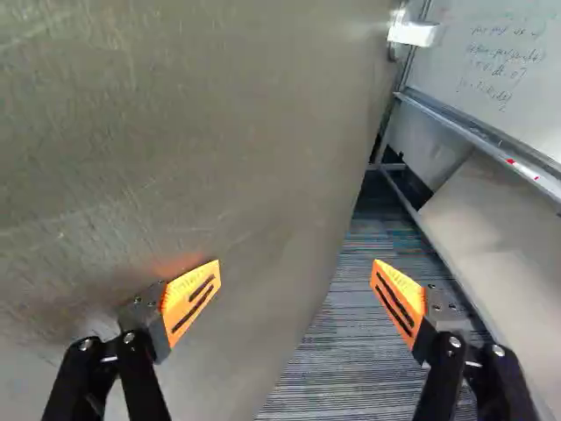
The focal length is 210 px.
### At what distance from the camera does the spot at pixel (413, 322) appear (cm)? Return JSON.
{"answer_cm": 12.1}

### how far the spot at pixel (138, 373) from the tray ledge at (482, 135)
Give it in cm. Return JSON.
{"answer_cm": 127.1}

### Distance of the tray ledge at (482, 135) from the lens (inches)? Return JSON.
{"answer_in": 34.6}

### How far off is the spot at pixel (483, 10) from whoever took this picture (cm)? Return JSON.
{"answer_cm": 83.6}

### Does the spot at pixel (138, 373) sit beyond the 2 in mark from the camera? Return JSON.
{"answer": true}

